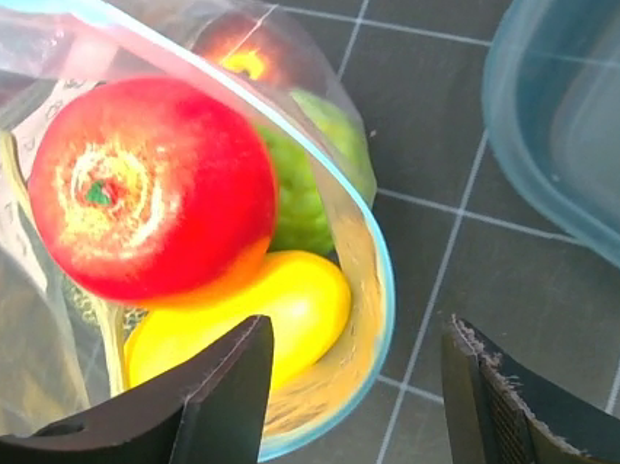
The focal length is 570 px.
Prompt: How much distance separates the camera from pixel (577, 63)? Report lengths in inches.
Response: 13.0 in.

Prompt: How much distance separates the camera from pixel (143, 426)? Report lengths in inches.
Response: 3.0 in.

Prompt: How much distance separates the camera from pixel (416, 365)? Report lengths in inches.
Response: 12.7 in.

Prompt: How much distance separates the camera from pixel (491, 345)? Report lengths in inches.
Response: 4.6 in.

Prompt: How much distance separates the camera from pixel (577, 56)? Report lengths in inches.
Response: 13.0 in.

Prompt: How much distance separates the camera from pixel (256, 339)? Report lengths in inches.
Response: 5.0 in.

